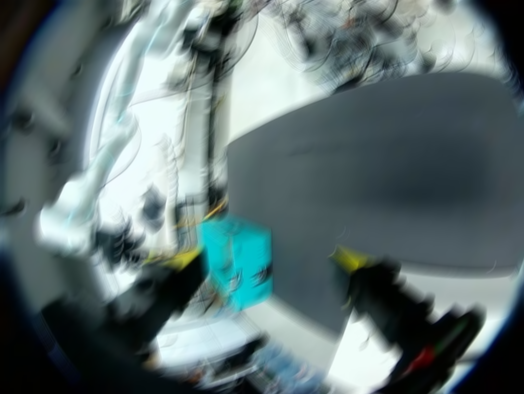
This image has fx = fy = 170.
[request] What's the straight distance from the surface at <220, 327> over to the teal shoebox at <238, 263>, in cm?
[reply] about 306.4 centimeters
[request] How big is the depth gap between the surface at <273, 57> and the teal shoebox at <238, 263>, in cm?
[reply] about 112.6 centimeters
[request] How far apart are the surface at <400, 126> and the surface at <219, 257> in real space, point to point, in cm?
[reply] about 98.6 centimeters
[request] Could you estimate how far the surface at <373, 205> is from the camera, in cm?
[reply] about 31.2 centimeters
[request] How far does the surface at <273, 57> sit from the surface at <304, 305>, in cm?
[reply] about 236.8 centimeters
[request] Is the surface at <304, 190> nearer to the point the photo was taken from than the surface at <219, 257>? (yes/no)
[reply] yes
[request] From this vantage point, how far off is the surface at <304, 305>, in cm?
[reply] about 47.4 centimeters
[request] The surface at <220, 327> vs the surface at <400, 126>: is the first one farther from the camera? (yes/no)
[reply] yes
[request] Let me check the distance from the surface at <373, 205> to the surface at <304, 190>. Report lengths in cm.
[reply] about 19.8 centimeters
